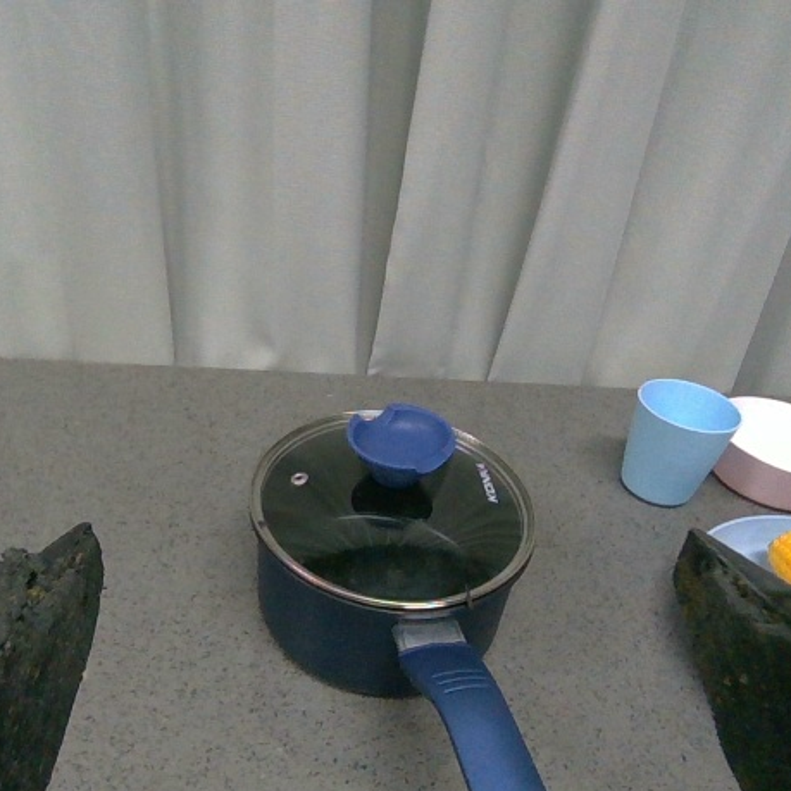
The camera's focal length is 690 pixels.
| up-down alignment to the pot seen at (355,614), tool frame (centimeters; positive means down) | +19 |
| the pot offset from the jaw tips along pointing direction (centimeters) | 17 |
